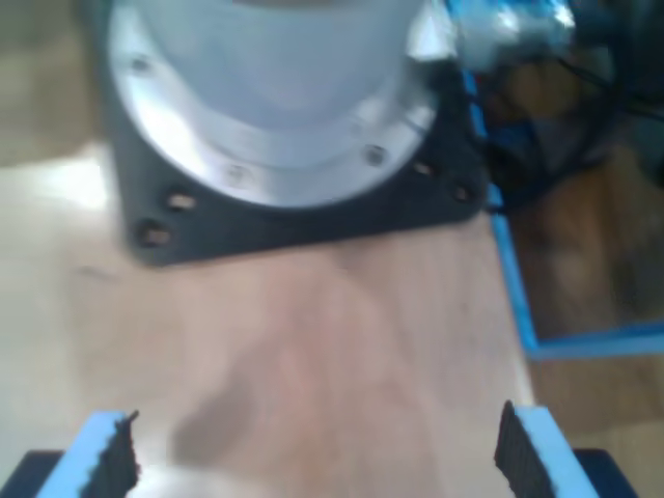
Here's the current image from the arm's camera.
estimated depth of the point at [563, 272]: 104 cm
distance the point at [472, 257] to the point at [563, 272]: 84 cm
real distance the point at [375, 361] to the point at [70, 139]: 15 cm
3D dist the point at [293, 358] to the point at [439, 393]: 6 cm
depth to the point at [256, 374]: 25 cm
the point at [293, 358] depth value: 25 cm
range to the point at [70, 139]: 25 cm
